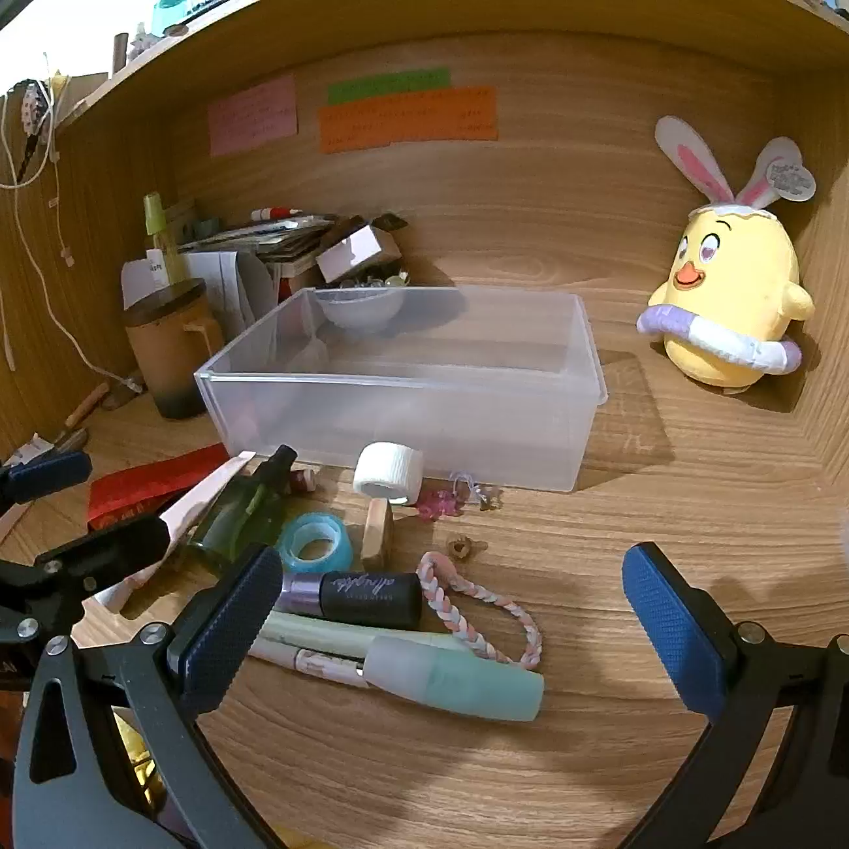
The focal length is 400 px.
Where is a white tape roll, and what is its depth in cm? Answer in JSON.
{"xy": [387, 467], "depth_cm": 21.8}
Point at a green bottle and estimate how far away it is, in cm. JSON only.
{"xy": [246, 514], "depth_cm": 19.2}
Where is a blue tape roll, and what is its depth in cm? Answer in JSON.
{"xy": [307, 529], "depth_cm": 21.3}
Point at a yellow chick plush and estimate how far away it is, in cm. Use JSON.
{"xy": [732, 293], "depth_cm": 25.3}
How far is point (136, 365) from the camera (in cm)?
42.8
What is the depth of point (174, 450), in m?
0.292
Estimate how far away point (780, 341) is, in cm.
24.7
